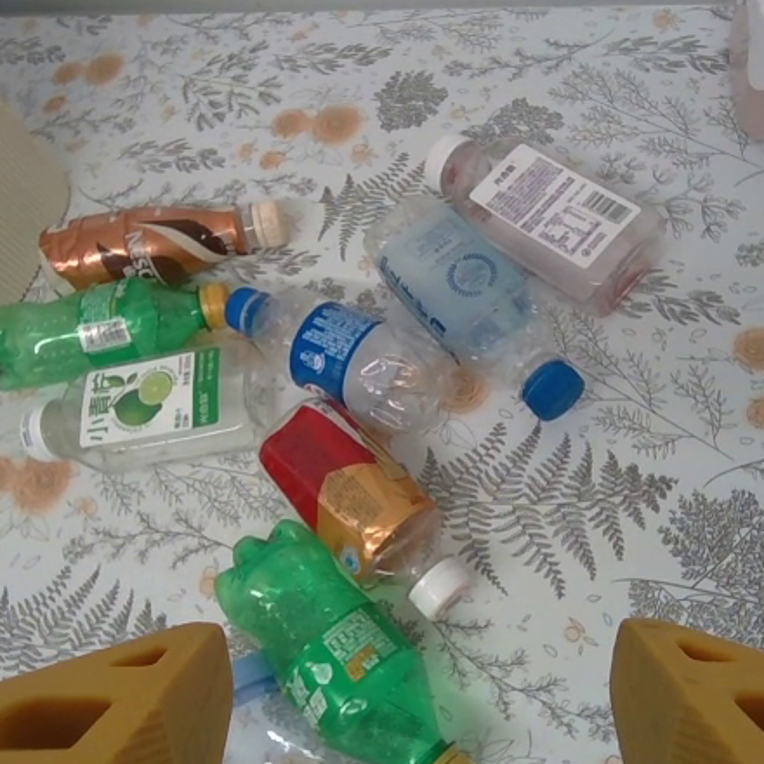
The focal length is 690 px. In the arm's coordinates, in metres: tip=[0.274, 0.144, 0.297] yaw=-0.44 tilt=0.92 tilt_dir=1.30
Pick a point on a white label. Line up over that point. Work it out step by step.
White label: at (554, 200)
Where the gripper would land: (547, 707)
Error right in the image ≈ 0.032 m
Error up in the image ≈ 0.279 m
Image right, in the arm's axes = (cos(yaw), sin(yaw)) = (cos(-0.44), sin(-0.44)) = (0.905, -0.426)
Image up, in the arm's axes = (-sin(yaw), cos(yaw)) = (0.426, 0.905)
Move = error right × image right + error up × image up = 0.032 × (0.905, -0.426) + 0.279 × (0.426, 0.905) = (0.148, 0.239) m
New position = tip + move = (0.274, 0.144) + (0.148, 0.239) = (0.422, 0.383) m
Distance to move = √(0.148² + 0.239²) = 0.281 m
Lined up before the move (within 0.02 m)? 0.281 ≥ 0.02, so no
